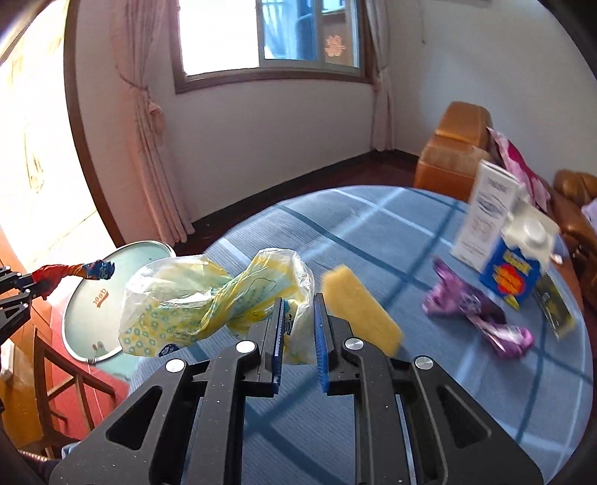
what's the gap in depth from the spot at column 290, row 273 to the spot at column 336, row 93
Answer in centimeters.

146.2

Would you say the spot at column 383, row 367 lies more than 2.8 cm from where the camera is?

yes

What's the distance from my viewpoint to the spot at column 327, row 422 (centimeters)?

13.2

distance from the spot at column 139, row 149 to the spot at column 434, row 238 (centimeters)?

110.1

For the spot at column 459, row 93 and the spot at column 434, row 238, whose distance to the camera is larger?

spot at column 459, row 93

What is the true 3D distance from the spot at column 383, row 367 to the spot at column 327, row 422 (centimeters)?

11.4

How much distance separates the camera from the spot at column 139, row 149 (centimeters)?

78.2

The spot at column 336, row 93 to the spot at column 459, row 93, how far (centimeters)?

130.4

